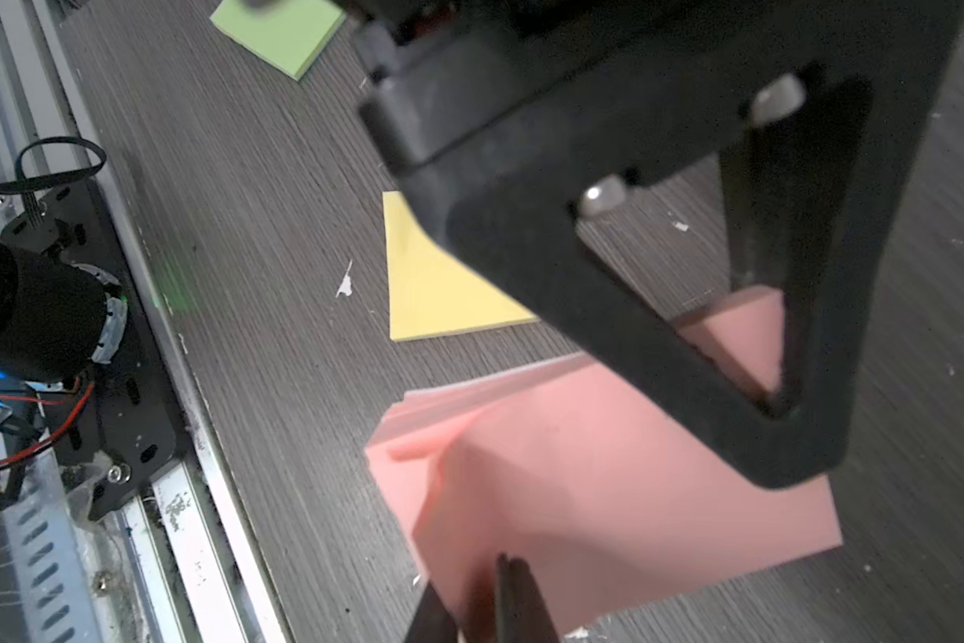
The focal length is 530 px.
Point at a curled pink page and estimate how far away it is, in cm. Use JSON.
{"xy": [535, 462], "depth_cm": 9.0}
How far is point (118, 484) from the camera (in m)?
0.279
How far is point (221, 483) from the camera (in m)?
0.278
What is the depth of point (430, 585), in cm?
8.3
